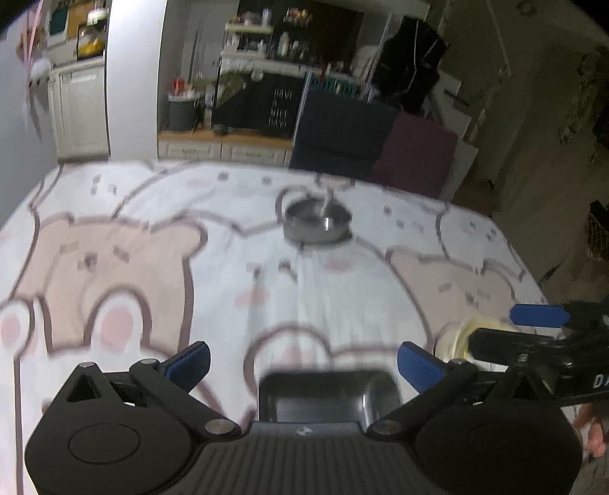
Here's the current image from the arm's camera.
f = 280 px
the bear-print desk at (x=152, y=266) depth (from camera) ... 13.7 in
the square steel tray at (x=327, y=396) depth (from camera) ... 11.0 in
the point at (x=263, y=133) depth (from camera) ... 76.0 in
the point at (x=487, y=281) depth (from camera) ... 19.8 in
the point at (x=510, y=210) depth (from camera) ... 93.6 in
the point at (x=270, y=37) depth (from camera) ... 55.8 in
